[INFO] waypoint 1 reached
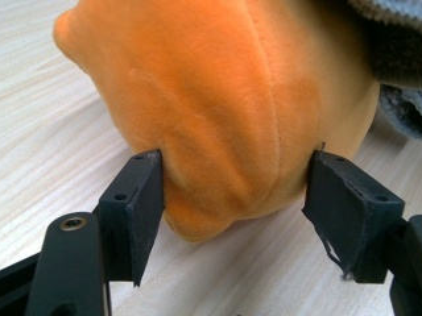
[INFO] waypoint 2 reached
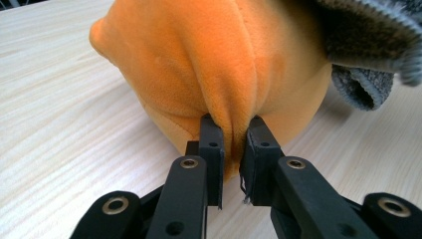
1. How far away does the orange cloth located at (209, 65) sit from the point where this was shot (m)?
0.081 meters.
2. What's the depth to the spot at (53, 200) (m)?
0.127 meters.
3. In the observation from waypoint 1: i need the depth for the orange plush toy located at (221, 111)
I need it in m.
0.096 meters.
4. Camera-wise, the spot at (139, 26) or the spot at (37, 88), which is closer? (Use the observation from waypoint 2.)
The spot at (139, 26).
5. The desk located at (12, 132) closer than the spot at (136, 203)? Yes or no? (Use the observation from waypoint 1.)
No.
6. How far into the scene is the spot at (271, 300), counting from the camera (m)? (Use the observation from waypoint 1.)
0.121 meters.
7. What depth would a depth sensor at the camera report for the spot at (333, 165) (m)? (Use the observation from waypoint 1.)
0.085 meters.
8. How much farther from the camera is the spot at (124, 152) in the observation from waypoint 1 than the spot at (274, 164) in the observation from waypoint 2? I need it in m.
0.093 meters.
